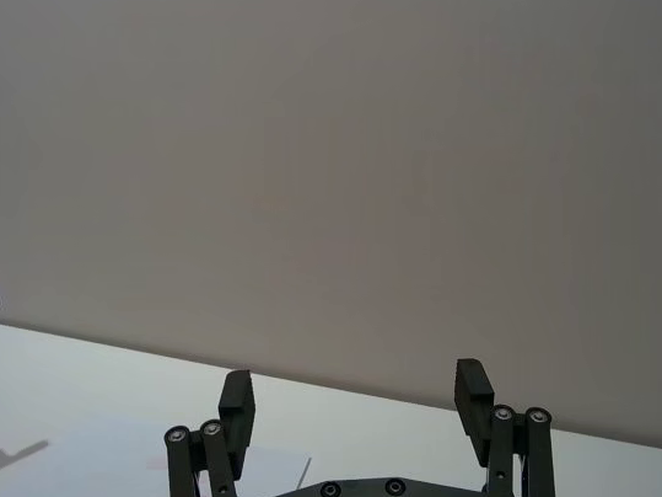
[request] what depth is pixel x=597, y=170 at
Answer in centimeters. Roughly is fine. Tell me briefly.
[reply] The estimated depth of pixel x=597, y=170 from the camera is 32 centimeters.
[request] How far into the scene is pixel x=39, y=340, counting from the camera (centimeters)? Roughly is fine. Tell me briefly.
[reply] Looking through the camera, pixel x=39, y=340 is about 53 centimeters away.
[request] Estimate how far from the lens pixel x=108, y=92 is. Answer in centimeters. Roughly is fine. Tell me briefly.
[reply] The z-distance from the camera to pixel x=108, y=92 is 40 centimeters.
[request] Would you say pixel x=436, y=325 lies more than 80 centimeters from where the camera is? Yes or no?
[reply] No
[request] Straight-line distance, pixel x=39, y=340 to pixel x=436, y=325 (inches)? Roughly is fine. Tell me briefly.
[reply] In the real scene, pixel x=39, y=340 and pixel x=436, y=325 are separated by 17 inches, point to point.
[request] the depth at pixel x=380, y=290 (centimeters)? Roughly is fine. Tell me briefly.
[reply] The estimated depth of pixel x=380, y=290 from the camera is 41 centimeters.
